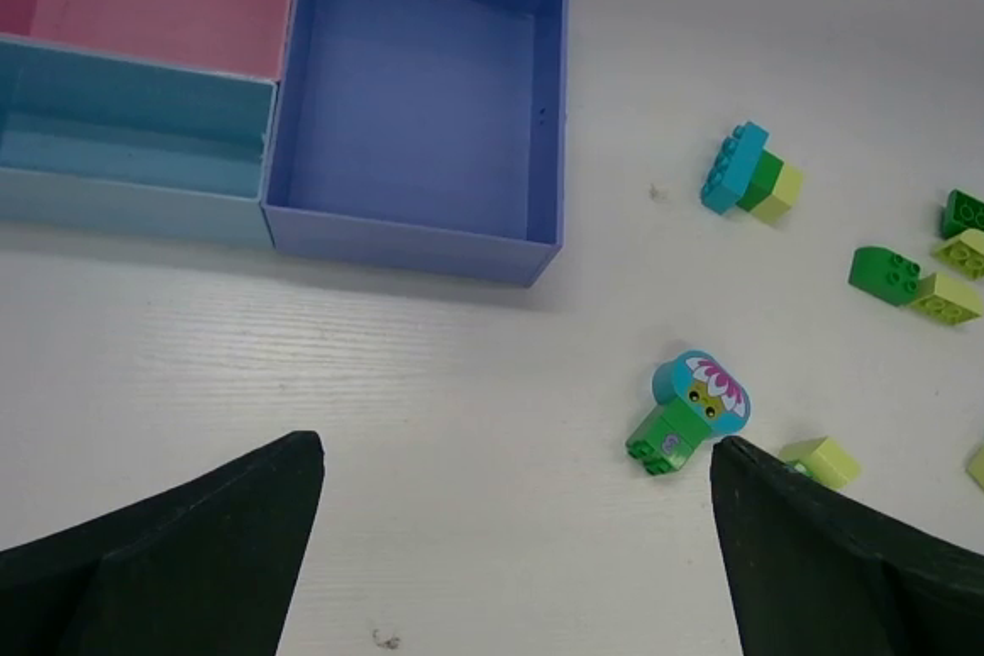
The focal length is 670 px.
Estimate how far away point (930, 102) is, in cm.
58.6
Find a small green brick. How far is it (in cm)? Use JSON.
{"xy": [883, 273], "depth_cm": 50.8}
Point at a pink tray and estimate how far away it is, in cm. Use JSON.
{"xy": [187, 11], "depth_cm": 43.4}
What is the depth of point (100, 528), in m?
0.091
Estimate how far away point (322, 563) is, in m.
0.383
